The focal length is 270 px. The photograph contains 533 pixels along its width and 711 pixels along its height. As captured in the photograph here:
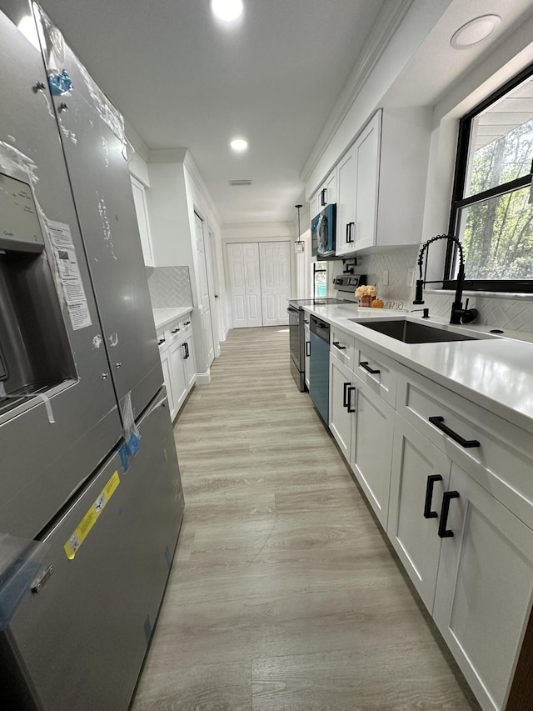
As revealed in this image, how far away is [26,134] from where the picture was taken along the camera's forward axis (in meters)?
0.58

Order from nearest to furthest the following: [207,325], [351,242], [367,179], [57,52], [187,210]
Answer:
1. [57,52]
2. [367,179]
3. [351,242]
4. [187,210]
5. [207,325]

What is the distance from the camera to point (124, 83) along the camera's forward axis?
1897 millimetres

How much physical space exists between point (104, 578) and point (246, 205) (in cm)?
547

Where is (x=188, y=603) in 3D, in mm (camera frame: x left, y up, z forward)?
(324, -1034, 1130)

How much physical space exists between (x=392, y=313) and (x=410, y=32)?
4.76 ft

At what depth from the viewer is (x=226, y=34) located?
1.54 m

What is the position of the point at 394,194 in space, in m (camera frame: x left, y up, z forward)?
(-0.91, 1.14, 1.93)

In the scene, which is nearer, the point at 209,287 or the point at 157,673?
the point at 157,673

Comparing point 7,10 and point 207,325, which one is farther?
point 207,325

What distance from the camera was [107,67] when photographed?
174cm

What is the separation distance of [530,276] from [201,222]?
12.1 ft

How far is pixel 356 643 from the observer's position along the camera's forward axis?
985 millimetres

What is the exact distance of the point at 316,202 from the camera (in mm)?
3512

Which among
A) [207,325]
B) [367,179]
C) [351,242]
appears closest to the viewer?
[367,179]

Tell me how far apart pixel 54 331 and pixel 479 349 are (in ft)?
4.38

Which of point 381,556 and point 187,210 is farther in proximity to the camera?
point 187,210

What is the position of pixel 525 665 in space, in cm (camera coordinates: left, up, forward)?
(-56, -67, 59)

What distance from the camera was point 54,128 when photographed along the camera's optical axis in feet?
2.17

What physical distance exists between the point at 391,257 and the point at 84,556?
267cm

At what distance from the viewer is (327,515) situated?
4.93 ft

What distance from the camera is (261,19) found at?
1456mm

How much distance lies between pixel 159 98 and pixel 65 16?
73cm
